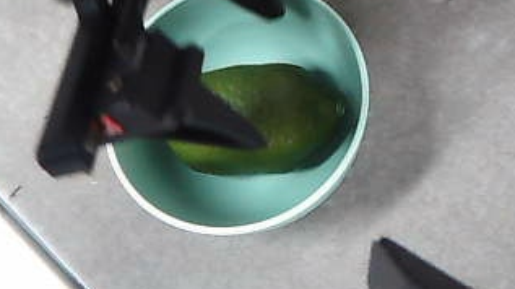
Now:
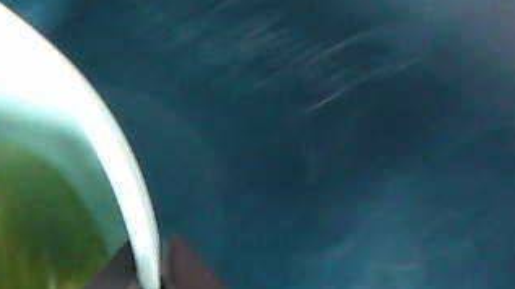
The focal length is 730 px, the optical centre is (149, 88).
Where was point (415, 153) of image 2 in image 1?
out of view
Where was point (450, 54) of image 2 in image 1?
out of view
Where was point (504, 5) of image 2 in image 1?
out of view
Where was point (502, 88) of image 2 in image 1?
out of view
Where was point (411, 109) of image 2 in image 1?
out of view
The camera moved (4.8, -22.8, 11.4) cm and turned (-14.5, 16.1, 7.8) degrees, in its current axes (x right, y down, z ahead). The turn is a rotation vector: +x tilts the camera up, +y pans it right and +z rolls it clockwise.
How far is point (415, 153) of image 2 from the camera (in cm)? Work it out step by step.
Match in image 1: out of view, so can't triangulate
Depth ≈ 23.2 cm
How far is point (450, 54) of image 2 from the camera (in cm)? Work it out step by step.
Match in image 1: out of view, so can't triangulate
Depth ≈ 23.3 cm
